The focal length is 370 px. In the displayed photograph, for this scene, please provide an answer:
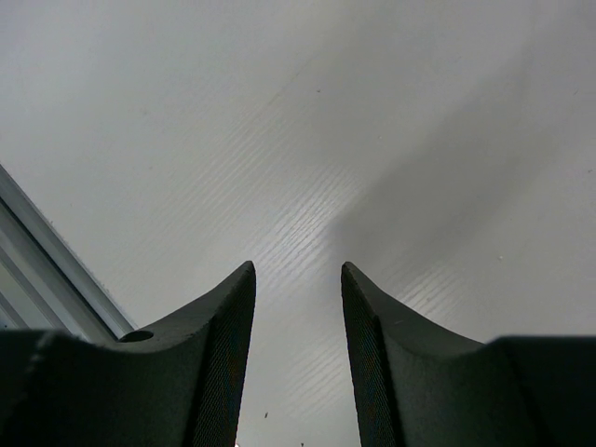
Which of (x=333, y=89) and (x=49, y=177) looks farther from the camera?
(x=49, y=177)

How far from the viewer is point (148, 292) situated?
29.4 cm

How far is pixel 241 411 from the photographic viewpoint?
28.4cm

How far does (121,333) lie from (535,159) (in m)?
0.345

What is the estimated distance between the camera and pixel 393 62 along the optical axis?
0.249 meters

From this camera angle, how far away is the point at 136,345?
0.219 ft

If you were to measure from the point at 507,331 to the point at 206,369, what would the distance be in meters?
0.236

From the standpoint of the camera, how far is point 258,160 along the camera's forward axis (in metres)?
0.270

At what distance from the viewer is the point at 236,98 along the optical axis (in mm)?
271

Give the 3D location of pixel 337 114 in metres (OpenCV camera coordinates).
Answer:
(0.025, -0.079, 0.258)

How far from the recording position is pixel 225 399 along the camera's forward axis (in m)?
0.093

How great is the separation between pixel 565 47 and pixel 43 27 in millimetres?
391

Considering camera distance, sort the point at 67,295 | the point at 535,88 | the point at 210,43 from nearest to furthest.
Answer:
the point at 535,88, the point at 210,43, the point at 67,295

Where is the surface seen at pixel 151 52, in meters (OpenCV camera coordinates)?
(-0.118, -0.136, 0.282)

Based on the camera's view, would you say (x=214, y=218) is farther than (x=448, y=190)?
Yes

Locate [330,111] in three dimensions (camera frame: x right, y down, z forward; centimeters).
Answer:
(2.0, -8.2, 25.8)

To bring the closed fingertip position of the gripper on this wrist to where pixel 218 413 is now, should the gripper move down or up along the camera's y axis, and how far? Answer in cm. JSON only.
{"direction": "down", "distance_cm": 2.7}

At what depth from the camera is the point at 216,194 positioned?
0.278 m

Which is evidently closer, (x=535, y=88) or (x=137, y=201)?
(x=535, y=88)

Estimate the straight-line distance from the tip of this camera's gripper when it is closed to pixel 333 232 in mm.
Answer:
116

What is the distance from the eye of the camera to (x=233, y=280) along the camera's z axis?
0.404ft

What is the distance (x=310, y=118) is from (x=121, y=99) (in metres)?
0.155

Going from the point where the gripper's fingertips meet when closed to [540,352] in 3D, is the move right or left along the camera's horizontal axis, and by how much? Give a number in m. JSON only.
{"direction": "right", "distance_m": 0.024}

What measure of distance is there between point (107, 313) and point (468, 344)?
314mm

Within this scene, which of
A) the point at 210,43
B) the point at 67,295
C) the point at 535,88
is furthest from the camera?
the point at 67,295

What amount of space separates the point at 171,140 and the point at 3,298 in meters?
0.215

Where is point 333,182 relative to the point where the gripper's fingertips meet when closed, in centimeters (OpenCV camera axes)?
(2.4, -4.8, 11.1)
